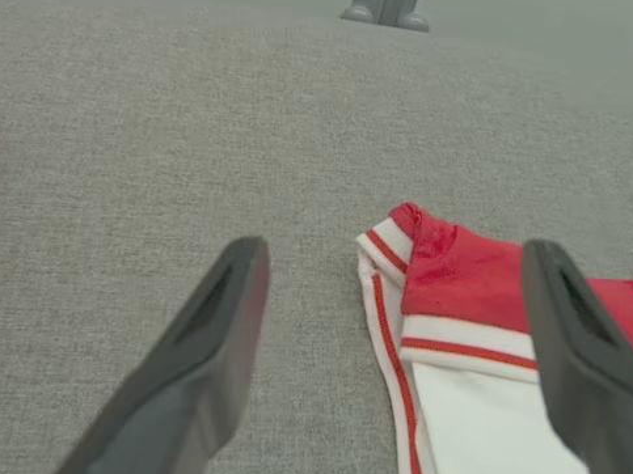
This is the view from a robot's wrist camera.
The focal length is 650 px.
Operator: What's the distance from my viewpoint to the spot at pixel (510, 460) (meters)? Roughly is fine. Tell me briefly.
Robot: 0.21 m or so.
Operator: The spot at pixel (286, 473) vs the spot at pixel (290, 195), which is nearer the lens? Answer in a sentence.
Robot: It's the spot at pixel (286, 473).
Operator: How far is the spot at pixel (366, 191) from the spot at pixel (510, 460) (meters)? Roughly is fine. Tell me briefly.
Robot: Looks like 0.14 m.
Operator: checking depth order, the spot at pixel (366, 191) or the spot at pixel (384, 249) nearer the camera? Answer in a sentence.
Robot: That's the spot at pixel (384, 249).
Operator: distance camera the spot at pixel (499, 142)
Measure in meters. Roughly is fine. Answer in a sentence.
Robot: That's 0.35 m.
